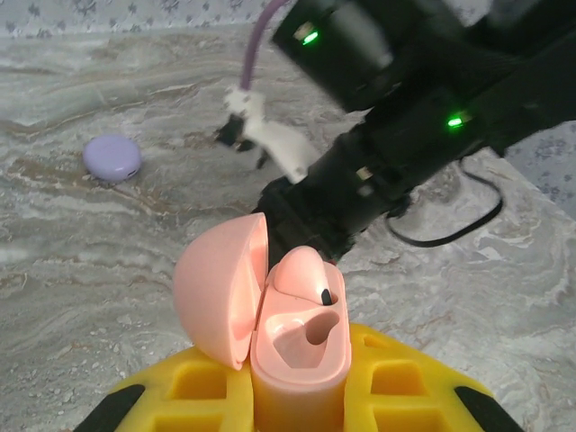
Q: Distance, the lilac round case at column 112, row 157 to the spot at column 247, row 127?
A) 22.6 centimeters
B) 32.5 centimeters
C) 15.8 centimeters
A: C)
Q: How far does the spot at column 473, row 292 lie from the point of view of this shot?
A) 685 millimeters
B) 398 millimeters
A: B)
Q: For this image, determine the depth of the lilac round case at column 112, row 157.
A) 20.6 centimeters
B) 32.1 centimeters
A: B)
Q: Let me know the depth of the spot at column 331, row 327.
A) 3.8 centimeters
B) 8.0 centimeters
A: B)
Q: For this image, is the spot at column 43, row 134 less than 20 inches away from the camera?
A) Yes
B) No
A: A)
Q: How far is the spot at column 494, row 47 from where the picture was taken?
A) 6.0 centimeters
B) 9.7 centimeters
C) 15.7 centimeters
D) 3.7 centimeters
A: C)
